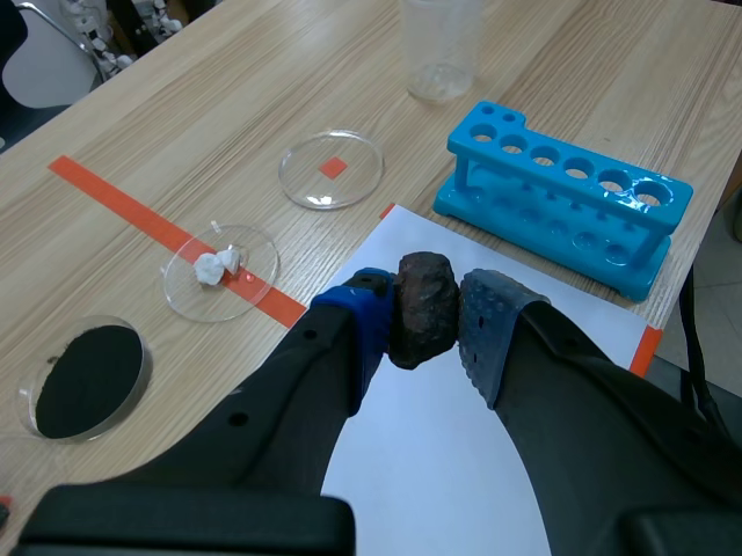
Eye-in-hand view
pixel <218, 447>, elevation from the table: 212 millimetres
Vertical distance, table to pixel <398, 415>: 0 millimetres
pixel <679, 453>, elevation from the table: 209 millimetres
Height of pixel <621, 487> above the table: 196 millimetres
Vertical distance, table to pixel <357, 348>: 174 millimetres
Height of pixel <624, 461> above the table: 199 millimetres
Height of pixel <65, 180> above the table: 0 millimetres
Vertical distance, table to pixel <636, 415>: 204 millimetres
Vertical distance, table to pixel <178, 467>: 215 millimetres
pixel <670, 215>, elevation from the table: 74 millimetres
